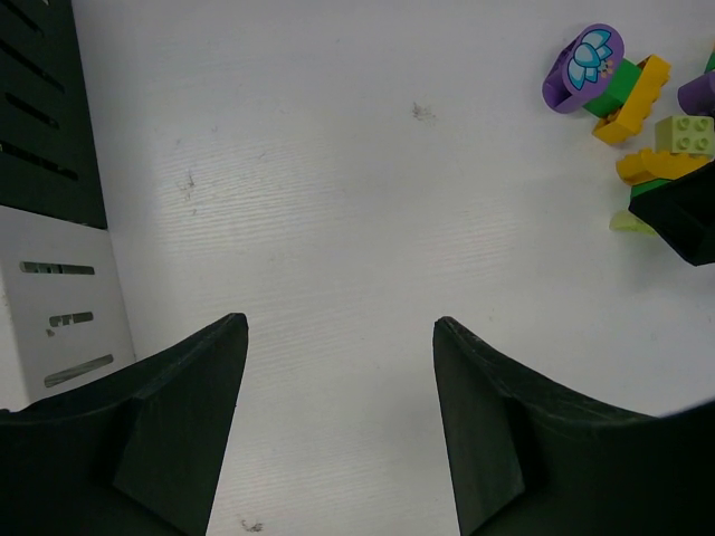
Suppose I flip the picture like a mirror. Where does the small purple studded plastic brick at (579, 77) land relative to the light green brick at (688, 134): left or right? right
If the two vertical halves of the frame changed places, would the small purple studded plastic brick at (579, 77) be found to the right of the centre line? no
To protect a centred gripper from the light green brick at (688, 134), on which side should a bumper pad go, left or right? right
